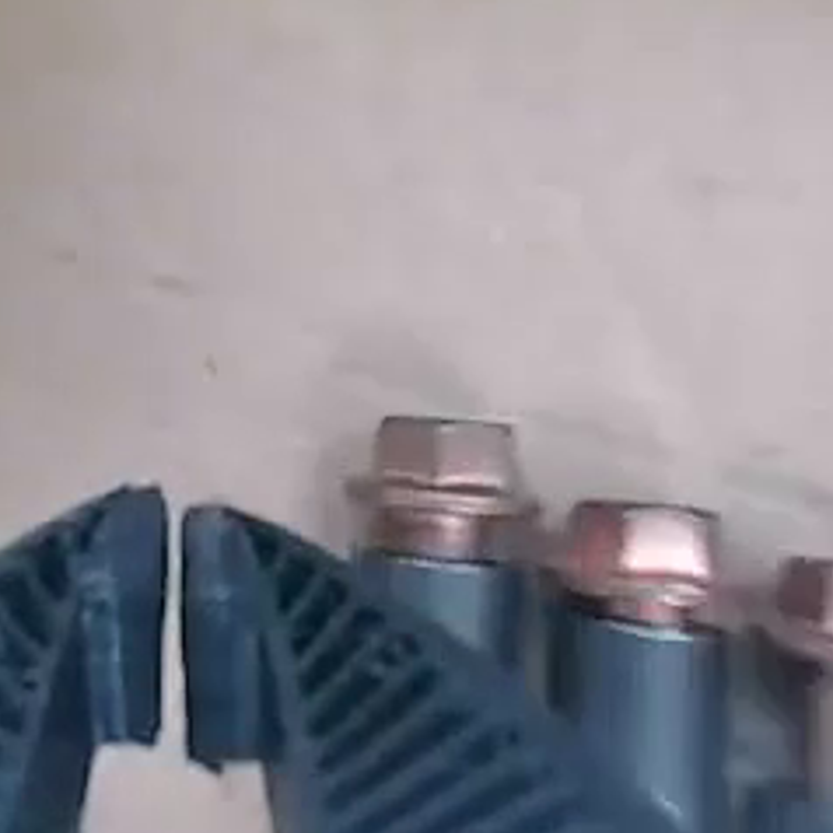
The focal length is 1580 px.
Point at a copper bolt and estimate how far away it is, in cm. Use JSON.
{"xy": [446, 495], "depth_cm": 17.6}
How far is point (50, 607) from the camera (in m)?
0.113
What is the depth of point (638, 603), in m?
0.169
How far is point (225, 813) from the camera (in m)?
0.185
